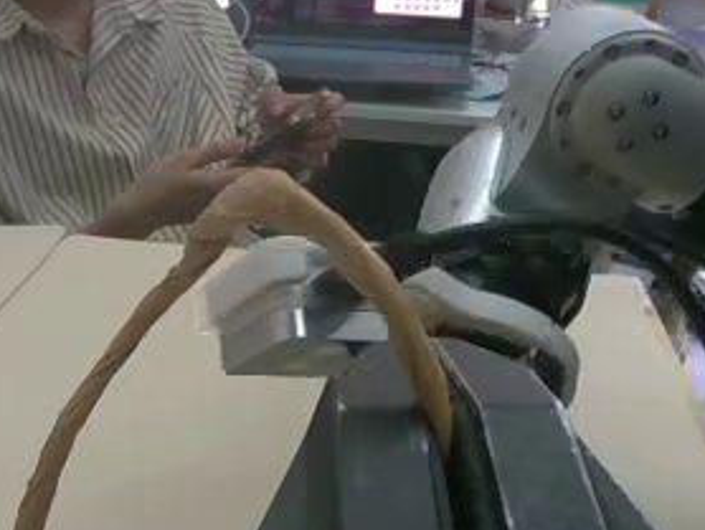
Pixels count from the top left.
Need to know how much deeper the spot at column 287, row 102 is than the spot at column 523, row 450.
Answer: by 33.9 inches
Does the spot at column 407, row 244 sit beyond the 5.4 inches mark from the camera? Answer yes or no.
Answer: yes
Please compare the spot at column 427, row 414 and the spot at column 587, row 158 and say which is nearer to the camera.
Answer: The spot at column 427, row 414 is closer to the camera.
